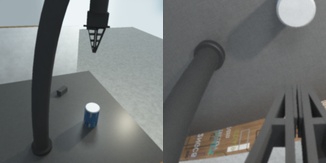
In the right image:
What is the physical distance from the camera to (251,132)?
636 mm

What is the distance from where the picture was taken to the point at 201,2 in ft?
1.49

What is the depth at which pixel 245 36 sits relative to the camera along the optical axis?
491 millimetres

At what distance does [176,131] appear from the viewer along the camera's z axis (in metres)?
0.28

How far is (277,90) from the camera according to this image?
0.58 m

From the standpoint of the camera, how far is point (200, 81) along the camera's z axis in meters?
0.40
